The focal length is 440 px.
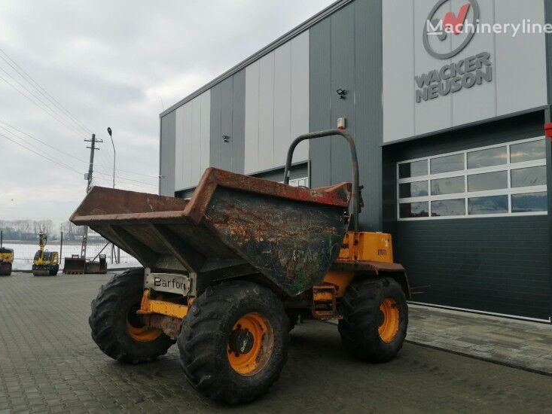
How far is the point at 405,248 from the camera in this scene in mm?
10790

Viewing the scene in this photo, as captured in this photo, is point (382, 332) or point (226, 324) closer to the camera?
point (226, 324)

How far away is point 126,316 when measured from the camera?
208 inches

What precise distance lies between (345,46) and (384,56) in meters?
1.51

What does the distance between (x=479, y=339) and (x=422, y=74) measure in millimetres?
5952

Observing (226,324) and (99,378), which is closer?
(226,324)

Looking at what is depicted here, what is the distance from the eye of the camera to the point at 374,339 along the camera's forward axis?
536 cm

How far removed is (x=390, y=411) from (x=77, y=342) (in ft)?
15.4

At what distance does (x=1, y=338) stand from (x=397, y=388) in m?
5.89

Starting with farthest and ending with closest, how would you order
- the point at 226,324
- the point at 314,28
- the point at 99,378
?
1. the point at 314,28
2. the point at 99,378
3. the point at 226,324

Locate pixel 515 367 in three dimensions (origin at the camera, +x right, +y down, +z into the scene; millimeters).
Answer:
(2949, 1980, 5488)

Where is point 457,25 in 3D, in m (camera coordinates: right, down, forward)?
(3.82, -3.83, 9.37)

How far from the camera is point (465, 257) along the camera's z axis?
9.51 m

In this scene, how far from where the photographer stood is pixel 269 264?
4402 mm

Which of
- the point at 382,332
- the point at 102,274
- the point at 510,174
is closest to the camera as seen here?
the point at 382,332

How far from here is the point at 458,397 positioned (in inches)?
175

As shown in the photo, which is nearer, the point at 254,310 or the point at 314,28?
the point at 254,310

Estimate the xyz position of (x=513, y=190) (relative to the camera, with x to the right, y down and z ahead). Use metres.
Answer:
(4.63, -0.32, 8.70)

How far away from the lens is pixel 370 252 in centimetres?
599

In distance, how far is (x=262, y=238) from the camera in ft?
14.3

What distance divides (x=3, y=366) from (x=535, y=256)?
870 centimetres

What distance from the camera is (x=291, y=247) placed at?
4.65 metres

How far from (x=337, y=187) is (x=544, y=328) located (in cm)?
513
